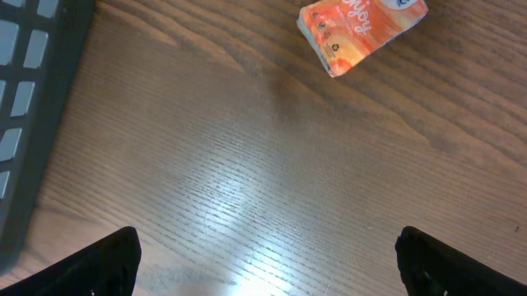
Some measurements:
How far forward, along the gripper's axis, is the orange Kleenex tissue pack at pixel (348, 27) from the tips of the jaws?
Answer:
124 millimetres
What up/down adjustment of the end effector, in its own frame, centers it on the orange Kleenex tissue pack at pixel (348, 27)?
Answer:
66 millimetres up
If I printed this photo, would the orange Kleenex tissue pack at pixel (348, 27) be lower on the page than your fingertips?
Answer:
No
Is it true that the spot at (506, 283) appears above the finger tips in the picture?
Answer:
No
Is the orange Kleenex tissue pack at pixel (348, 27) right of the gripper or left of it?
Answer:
Right
